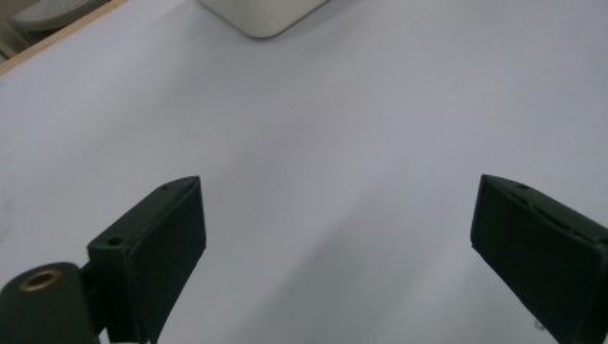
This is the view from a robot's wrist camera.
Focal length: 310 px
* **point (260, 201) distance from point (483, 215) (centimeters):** 11.8
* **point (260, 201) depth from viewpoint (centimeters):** 18.0
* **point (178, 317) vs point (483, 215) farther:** point (178, 317)
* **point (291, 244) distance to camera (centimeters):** 16.4
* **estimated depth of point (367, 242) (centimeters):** 15.8
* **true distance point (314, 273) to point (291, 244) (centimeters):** 1.9
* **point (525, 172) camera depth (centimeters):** 16.3
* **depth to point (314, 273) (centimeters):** 15.5
